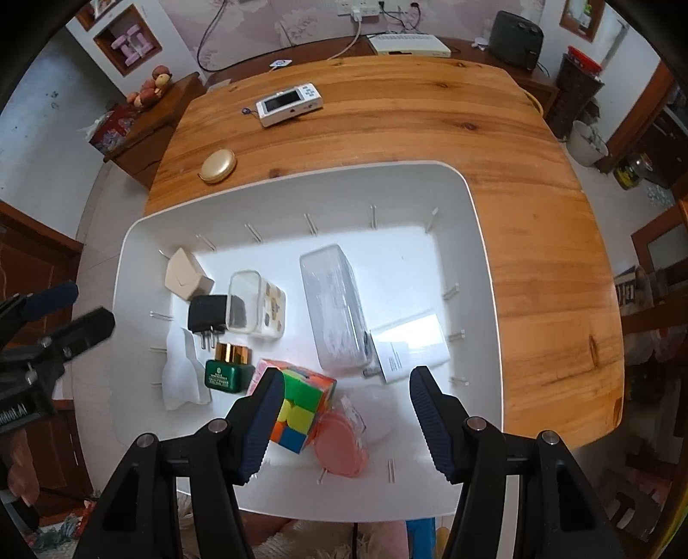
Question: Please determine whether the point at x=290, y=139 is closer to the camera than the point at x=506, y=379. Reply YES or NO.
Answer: NO

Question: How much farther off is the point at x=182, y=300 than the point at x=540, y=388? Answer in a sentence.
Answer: That's about 5.3 centimetres.

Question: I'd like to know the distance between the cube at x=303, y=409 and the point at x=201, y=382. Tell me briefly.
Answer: Just about 13.6 centimetres.

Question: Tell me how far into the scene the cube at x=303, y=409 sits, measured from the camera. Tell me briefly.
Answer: Looks like 16.7 centimetres.

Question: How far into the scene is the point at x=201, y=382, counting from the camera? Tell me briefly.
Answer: 23.1 centimetres.

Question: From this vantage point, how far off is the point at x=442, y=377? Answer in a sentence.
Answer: It's about 21.0 centimetres away.

